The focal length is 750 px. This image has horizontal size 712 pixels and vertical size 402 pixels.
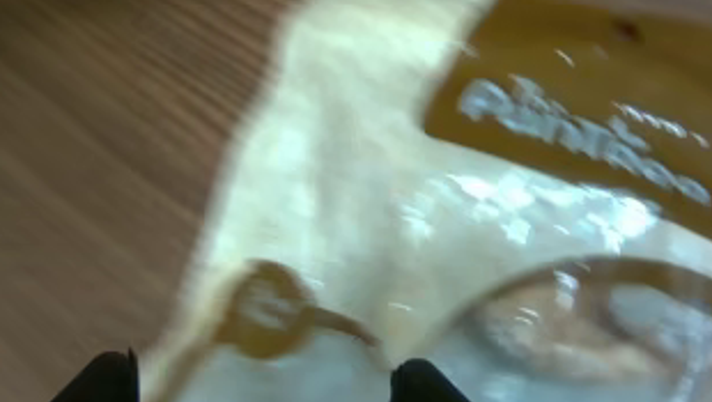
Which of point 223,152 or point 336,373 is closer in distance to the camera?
point 336,373

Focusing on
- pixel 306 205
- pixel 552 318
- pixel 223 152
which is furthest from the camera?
pixel 223 152

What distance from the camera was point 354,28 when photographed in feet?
0.65

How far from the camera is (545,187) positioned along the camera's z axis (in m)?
0.17

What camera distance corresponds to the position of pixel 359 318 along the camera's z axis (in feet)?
0.56

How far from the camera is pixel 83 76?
0.699 ft

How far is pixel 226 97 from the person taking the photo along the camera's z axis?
206mm

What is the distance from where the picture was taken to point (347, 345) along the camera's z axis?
0.17m

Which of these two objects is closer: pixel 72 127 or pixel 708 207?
pixel 708 207

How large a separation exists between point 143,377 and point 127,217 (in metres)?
0.04

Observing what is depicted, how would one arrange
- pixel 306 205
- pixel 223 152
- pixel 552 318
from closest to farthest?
pixel 552 318, pixel 306 205, pixel 223 152

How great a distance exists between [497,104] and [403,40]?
3.3cm

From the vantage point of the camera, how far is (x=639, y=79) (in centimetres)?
18.5

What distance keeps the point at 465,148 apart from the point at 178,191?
0.08 m

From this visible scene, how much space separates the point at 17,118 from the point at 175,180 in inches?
2.19

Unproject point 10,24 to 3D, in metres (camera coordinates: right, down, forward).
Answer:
(-0.109, -0.055, 0.221)

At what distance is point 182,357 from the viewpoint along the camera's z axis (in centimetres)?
18.4

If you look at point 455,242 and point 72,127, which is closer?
point 455,242

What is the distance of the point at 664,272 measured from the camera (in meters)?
0.16

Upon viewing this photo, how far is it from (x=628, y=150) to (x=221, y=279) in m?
0.10

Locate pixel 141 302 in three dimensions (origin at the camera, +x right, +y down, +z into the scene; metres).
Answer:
(-0.056, 0.026, 0.193)

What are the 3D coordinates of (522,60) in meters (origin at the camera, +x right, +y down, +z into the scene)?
(0.040, -0.034, 0.185)

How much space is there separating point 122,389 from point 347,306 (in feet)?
0.29
